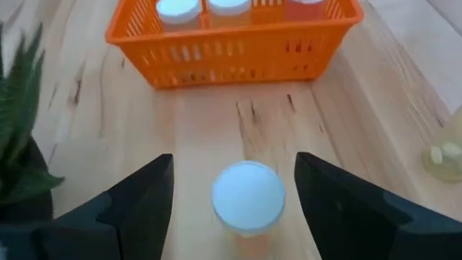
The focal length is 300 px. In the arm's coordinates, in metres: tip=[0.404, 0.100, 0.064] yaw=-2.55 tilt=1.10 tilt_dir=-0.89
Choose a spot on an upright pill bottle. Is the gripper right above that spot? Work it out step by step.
Upright pill bottle: pixel (249, 200)
Where the gripper would land: (239, 174)
Offset right in the picture: about 0.003 m
Offset up in the picture: about -0.010 m
Picture right, in the arm's axes = (cos(yaw), sin(yaw)) = (cos(-2.55), sin(-2.55)) = (-0.830, -0.558)
Picture up, in the arm's axes = (-sin(yaw), cos(yaw)) = (0.558, -0.830)
Move = offset right * picture right + offset up * picture up = 0.003 * (-0.830, -0.558) + (-0.010) * (0.558, -0.830) = (-0.008, 0.007) m
Target = tip + move = (0.404, 0.100) + (-0.008, 0.007) = (0.396, 0.107) m
Length of the move = sqrt((-0.008)^2 + 0.007^2) = 0.011 m
Lined up (within 0.02 m)? 0.011 < 0.02, so yes
